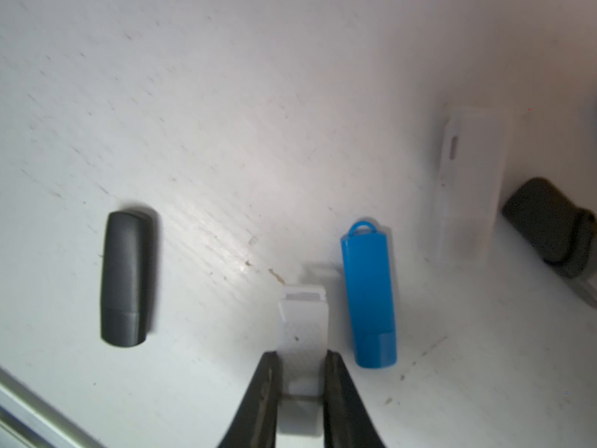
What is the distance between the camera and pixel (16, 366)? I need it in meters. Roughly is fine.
0.11 meters.
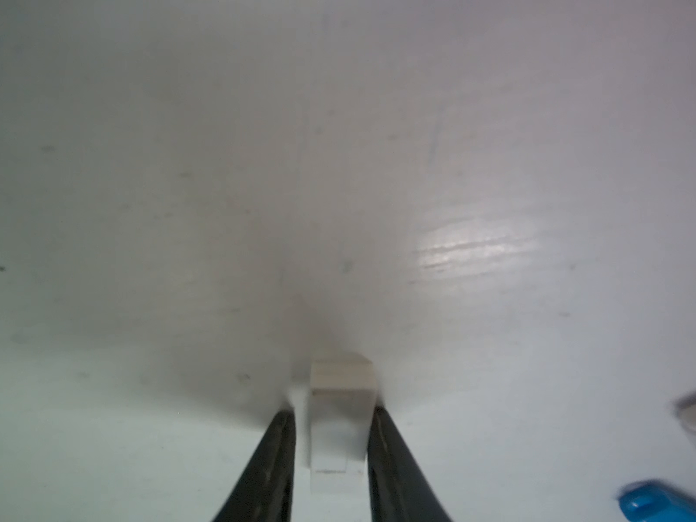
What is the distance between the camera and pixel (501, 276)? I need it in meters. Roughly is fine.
0.07 meters.
